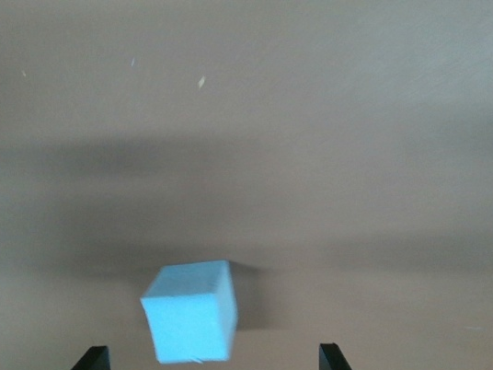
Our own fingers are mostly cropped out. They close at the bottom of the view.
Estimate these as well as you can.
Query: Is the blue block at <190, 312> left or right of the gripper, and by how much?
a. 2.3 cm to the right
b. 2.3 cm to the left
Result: b. 2.3 cm to the left
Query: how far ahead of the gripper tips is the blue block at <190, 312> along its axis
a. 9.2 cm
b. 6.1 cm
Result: a. 9.2 cm
